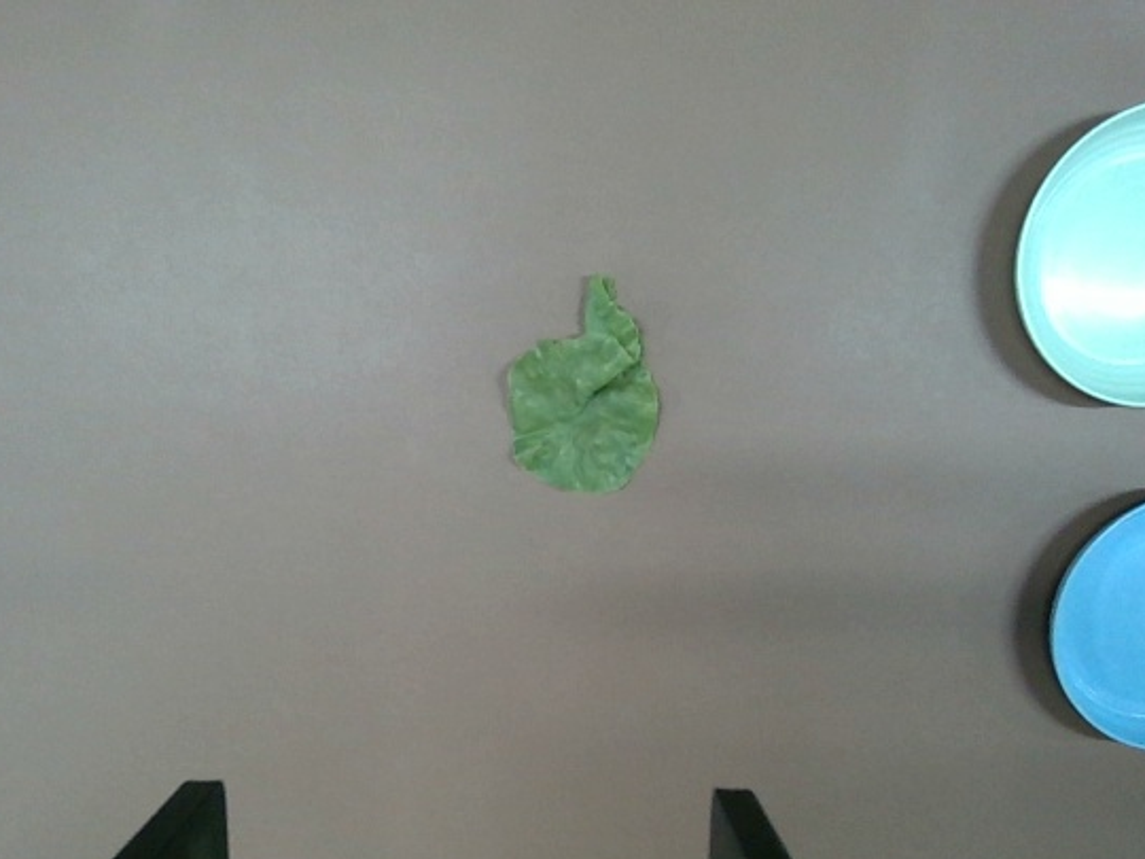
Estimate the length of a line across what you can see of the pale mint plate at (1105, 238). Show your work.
Physical span: about 18.1 cm
Edge pixels: (1104, 121), (1104, 399)
Apparent span = 399 - 121 = 278 px
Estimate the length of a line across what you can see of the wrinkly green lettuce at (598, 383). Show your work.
Physical span: about 10.0 cm
Edge pixels: (510, 392), (651, 379)
Apparent span = sqrt((651 - 510)^2 + (392 - 379)^2) = 142 px
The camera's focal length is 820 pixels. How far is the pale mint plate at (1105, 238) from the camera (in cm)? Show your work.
Depth = focal length * physical span / apparent span = 820 * 18.1 / 278 = 53.4 cm
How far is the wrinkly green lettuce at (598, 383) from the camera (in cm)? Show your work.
Depth = focal length * physical span / apparent span = 820 * 10.0 / 142 = 57.7 cm
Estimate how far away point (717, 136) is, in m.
0.554
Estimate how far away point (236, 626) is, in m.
0.612
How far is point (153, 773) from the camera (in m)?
0.631
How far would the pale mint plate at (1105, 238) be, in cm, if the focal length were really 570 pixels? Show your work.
Depth = focal length * physical span / apparent span = 570 * 18.1 / 278 = 37.1 cm
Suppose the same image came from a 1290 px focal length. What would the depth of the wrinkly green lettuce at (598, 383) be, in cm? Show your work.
Depth = focal length * physical span / apparent span = 1290 * 10.0 / 142 = 90.8 cm
